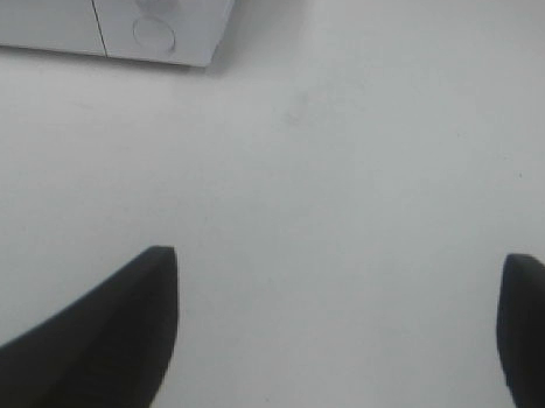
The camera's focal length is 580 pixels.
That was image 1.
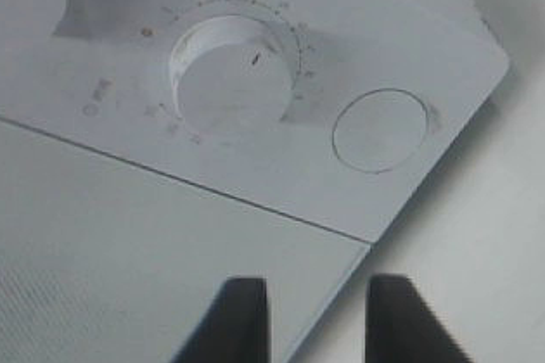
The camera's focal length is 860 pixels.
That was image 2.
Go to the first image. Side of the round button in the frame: left.
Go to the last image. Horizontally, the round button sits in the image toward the right.
